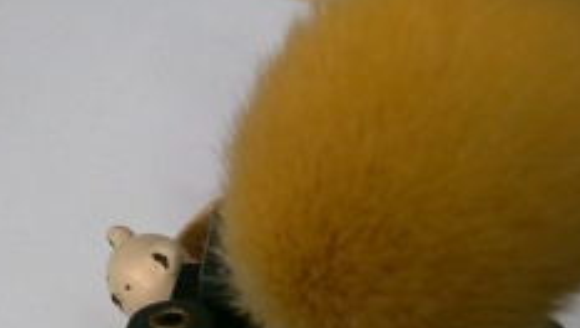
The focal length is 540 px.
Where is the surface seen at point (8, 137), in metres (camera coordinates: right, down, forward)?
(-0.169, -0.016, 0.316)

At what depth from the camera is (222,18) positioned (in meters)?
0.334

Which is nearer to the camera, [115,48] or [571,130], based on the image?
[571,130]

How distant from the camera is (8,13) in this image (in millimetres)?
368

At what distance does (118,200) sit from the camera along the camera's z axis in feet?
0.930

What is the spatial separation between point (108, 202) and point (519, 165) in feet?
0.860

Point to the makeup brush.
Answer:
[454, 157]

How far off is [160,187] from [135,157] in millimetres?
25

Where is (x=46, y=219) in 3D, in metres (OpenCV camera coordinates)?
(-0.132, 0.030, 0.284)

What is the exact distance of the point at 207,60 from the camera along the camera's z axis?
0.320m

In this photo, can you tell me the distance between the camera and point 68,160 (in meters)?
0.301

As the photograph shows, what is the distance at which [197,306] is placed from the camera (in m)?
0.076

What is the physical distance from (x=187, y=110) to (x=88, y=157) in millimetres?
62

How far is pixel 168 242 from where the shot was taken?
160mm

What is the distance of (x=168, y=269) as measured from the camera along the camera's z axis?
0.498 feet

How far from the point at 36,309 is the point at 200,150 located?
0.117 metres
